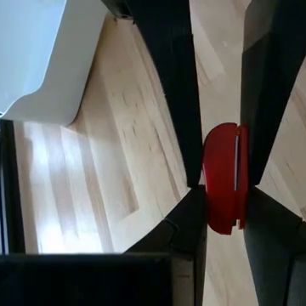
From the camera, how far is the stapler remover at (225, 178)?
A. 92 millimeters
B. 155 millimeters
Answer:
A. 92 millimeters
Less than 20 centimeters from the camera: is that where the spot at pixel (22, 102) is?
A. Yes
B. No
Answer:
B. No
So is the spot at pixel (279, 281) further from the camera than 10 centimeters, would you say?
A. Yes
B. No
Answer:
B. No
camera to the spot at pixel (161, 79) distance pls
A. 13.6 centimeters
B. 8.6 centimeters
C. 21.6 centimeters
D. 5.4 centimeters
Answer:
B. 8.6 centimeters
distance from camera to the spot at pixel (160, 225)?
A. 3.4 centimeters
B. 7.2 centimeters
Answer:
B. 7.2 centimeters
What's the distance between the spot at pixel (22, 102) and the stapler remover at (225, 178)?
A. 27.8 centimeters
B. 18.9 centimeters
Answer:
A. 27.8 centimeters
